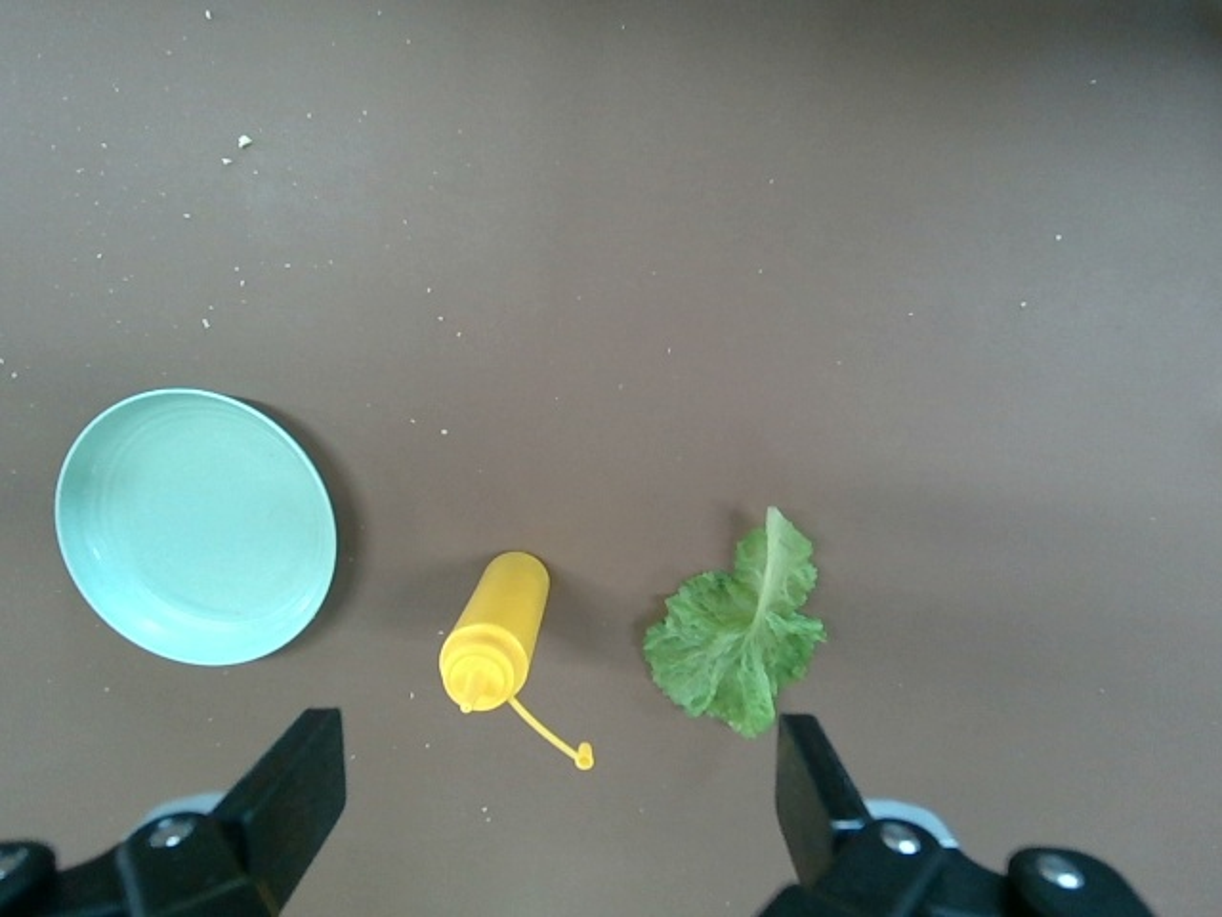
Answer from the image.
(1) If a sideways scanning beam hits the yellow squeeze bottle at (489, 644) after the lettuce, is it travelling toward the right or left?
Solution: left
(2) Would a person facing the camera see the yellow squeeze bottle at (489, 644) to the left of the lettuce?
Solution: no
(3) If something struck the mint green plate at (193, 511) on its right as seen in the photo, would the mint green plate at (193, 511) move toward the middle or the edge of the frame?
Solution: the edge
